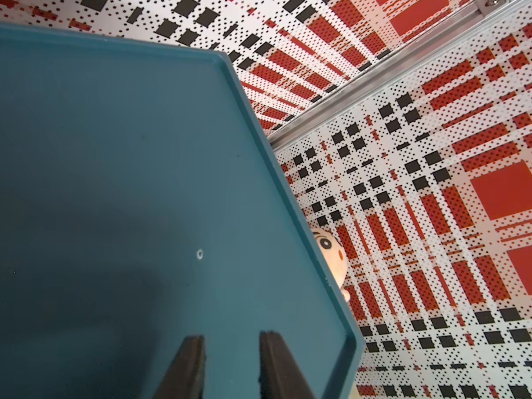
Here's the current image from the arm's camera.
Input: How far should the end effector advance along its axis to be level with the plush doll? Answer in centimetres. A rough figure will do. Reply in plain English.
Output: Close to 32 centimetres.
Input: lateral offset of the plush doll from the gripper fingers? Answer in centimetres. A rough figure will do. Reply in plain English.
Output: Maybe 17 centimetres right.
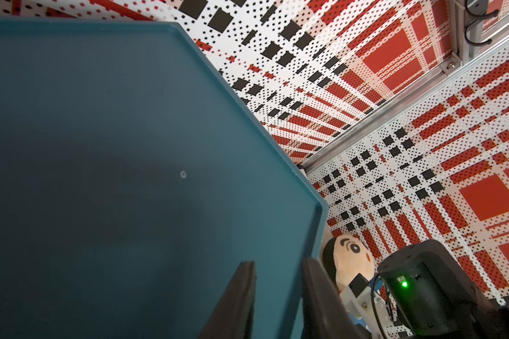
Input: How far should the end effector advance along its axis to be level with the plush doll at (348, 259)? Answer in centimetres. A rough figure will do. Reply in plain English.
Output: Close to 24 centimetres.
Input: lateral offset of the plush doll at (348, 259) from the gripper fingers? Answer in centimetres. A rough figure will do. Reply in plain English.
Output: Maybe 15 centimetres right.
